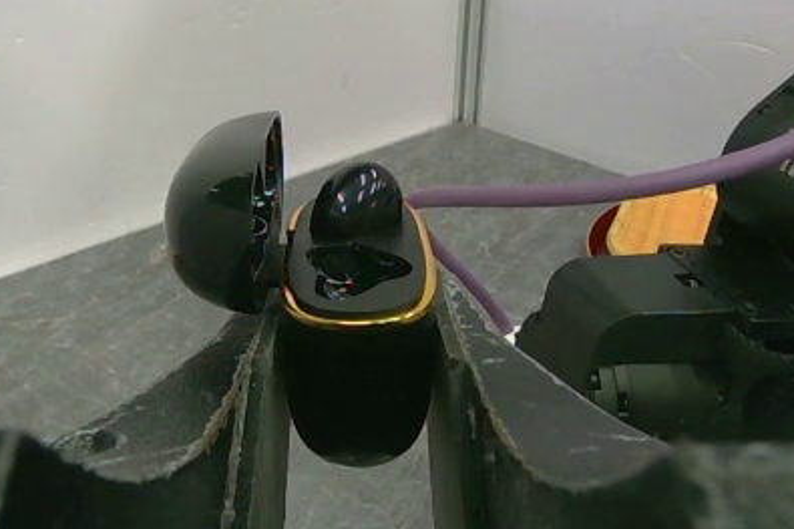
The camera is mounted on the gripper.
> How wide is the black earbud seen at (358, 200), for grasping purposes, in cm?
1.5 cm
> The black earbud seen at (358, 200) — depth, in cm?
12.9 cm
